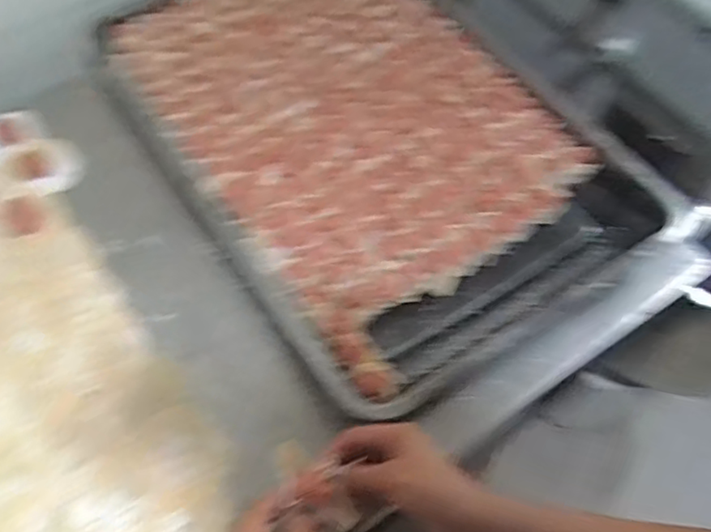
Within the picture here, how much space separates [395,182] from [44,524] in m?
0.452

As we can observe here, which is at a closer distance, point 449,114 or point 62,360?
point 62,360

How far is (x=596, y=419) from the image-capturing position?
4.601 feet

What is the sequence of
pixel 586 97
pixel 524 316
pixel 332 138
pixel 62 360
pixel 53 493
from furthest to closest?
pixel 586 97 → pixel 332 138 → pixel 524 316 → pixel 62 360 → pixel 53 493

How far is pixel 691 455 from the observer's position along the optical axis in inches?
59.03

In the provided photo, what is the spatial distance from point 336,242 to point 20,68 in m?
0.452

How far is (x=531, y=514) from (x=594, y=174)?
1.226ft

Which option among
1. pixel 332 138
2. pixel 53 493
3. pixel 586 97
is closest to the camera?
pixel 53 493

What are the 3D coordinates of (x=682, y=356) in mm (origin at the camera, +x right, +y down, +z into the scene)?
(507, 146, 1048)

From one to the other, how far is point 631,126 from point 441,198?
401 millimetres

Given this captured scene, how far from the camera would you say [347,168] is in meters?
0.670

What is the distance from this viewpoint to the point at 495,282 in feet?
2.087

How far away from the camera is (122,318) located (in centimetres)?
58.3

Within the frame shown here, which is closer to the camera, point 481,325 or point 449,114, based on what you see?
point 481,325

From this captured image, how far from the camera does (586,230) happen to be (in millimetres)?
673

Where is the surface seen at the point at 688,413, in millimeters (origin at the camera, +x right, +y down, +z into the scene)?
(724, 328, 1457)

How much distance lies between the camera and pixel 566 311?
2.004 ft

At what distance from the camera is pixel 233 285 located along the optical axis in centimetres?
60.2

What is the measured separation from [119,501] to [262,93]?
1.476 feet

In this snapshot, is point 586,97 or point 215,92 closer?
point 215,92

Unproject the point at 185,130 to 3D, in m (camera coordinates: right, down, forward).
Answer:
(-0.184, -0.144, 0.678)

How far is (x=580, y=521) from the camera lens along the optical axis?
437 mm

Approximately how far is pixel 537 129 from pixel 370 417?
1.213ft
